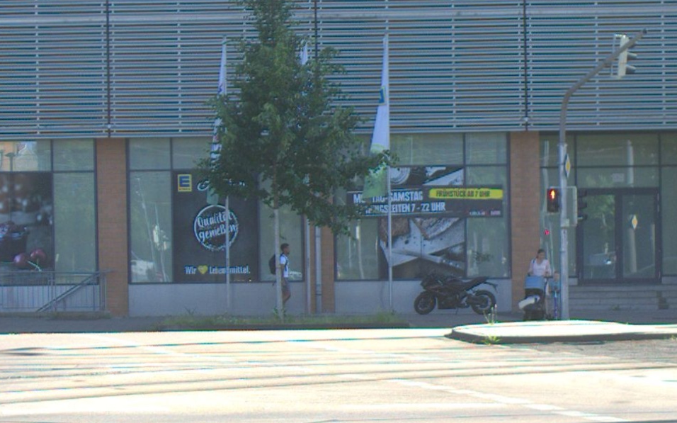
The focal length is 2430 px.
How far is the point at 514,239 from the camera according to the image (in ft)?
208

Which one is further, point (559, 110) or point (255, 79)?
point (559, 110)

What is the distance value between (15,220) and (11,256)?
927mm

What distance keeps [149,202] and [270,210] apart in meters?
3.16

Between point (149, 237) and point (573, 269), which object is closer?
point (573, 269)

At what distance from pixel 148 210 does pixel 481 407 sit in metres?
42.1

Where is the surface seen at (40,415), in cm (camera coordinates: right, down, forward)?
(-253, 172, 2052)

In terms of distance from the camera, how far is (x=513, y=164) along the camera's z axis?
208ft

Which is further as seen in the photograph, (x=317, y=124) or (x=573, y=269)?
(x=317, y=124)

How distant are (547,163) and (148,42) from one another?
424 inches

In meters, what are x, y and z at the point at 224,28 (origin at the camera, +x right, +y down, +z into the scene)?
(-2.94, -4.69, 62.65)

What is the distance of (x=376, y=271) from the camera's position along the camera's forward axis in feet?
207

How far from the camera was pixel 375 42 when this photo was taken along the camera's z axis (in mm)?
62609

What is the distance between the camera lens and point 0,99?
62.5 meters

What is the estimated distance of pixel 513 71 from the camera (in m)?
62.7

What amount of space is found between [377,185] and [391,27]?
8980 millimetres

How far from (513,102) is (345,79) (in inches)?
171

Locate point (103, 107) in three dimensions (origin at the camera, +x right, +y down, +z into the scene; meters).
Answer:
(-6.07, -2.67, 62.55)

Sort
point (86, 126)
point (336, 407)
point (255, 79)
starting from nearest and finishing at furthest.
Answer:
point (336, 407)
point (255, 79)
point (86, 126)

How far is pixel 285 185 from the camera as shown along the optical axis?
179 ft

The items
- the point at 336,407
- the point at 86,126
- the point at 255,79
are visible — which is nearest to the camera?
the point at 336,407

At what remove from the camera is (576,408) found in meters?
21.4

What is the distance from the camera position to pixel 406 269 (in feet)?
207
